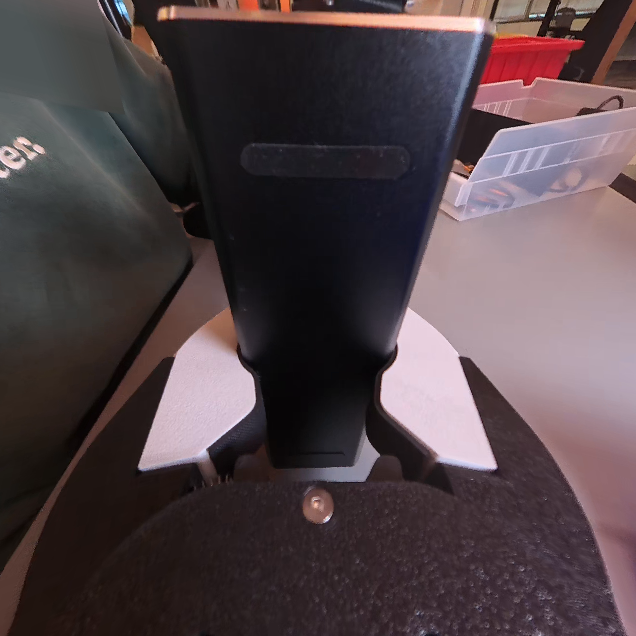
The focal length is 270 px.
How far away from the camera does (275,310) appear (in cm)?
7.1

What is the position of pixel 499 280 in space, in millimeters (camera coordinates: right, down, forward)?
(181, -38, 266)

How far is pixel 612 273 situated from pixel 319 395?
0.346m

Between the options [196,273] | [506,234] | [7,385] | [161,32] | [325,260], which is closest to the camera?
[161,32]

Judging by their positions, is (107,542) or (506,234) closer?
(107,542)

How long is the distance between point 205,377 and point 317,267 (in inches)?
1.95

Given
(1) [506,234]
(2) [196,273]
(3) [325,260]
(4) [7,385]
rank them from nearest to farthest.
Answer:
(3) [325,260] → (4) [7,385] → (2) [196,273] → (1) [506,234]

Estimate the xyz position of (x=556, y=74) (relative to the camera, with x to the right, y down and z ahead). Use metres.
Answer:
(0.565, -0.578, 0.633)

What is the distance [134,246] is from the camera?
0.247 metres

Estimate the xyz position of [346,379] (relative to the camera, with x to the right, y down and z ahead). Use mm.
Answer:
(10, 20, 89)

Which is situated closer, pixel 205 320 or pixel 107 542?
pixel 107 542

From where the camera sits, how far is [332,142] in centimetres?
4.5

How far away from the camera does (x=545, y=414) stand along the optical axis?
0.577 feet

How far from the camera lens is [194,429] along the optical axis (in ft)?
0.220

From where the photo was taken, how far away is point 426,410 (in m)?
0.072

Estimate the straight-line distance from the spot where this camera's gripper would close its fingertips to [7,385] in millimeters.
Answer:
189

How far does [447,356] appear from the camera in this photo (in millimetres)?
91

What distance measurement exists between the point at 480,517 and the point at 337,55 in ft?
0.260

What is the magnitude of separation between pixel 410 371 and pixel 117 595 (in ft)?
0.256

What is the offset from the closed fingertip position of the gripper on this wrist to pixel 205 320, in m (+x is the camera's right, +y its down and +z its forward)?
(-0.103, 0.011, 0.101)

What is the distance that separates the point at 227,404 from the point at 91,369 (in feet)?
0.612

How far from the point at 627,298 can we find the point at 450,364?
11.28 inches

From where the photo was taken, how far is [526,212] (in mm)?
354

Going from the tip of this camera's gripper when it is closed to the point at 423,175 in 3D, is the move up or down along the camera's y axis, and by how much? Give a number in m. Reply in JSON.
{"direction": "up", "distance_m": 0.018}

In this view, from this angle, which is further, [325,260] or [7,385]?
[7,385]

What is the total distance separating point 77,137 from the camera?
21.8 centimetres

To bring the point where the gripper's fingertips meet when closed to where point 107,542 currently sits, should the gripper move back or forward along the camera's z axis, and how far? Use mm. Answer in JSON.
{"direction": "back", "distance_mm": 96}
